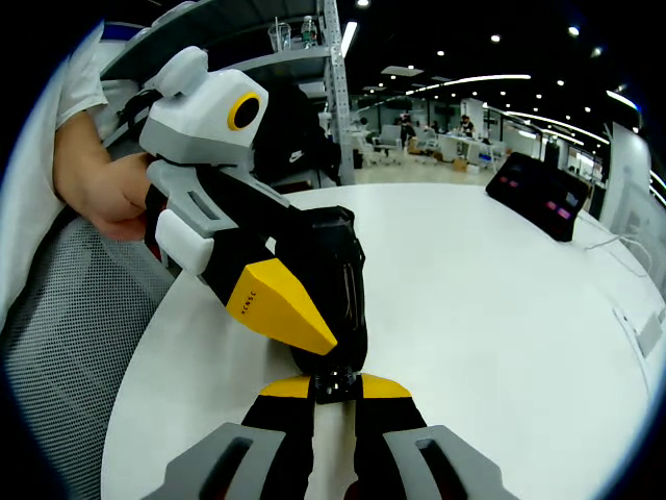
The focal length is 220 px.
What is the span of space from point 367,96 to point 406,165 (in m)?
2.46

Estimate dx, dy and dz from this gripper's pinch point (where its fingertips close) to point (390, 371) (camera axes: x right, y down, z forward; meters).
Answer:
(0.034, 0.011, 0.010)

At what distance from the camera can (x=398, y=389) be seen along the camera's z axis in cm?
8.1

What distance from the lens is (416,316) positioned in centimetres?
17.2

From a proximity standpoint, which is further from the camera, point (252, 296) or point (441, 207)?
point (441, 207)

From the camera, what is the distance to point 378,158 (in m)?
4.13

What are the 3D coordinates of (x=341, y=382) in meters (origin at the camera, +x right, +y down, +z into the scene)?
(0.004, 0.067, 0.113)

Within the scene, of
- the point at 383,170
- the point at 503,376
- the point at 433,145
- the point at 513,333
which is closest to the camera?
the point at 503,376

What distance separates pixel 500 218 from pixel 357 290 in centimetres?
36.2

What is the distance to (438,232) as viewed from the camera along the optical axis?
0.28 m

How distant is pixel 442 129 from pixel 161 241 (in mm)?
5873

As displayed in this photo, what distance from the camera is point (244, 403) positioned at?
0.12 metres

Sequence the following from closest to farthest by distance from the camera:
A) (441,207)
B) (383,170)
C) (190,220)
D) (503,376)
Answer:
(190,220) < (503,376) < (441,207) < (383,170)

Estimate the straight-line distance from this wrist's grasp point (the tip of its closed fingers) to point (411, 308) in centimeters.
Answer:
8.5

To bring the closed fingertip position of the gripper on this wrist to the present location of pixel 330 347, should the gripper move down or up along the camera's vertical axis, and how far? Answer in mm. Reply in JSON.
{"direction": "up", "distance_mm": 26}

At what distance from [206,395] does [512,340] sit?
24.2cm

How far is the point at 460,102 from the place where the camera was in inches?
142.32

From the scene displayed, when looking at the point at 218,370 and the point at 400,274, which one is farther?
the point at 400,274

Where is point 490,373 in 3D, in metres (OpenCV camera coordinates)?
(0.110, 0.077, 0.114)

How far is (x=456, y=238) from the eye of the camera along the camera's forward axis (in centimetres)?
26.6

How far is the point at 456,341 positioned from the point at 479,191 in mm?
462

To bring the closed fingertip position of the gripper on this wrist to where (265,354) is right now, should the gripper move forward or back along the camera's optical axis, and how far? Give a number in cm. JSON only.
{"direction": "forward", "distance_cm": 2.9}

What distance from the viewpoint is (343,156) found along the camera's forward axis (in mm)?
841

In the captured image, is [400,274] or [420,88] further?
[420,88]

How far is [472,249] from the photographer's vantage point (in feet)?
0.79

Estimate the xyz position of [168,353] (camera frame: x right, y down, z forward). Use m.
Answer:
(-0.154, 0.081, 0.148)

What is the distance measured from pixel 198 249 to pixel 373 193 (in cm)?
40.5
